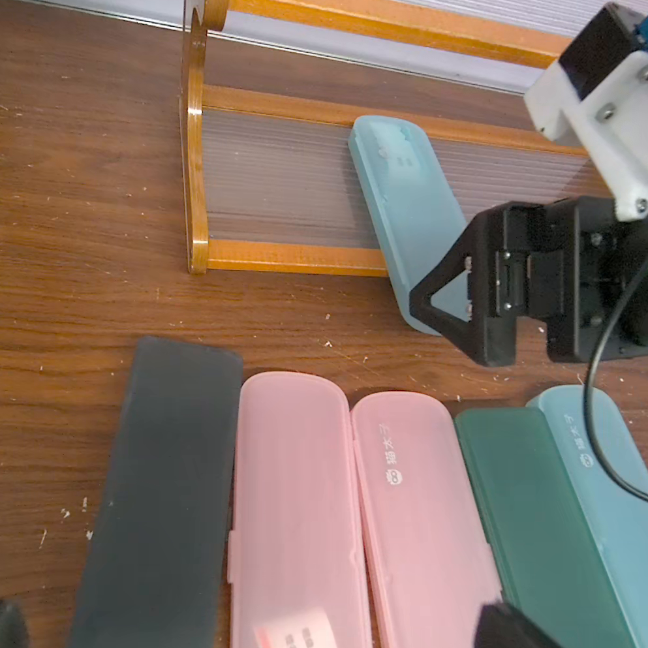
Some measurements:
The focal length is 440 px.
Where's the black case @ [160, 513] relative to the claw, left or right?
Hmm, left.
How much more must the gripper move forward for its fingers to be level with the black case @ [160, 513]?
I'd say 108 mm.
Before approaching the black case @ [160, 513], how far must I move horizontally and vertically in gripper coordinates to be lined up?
Shift 54 mm left and 82 mm down.
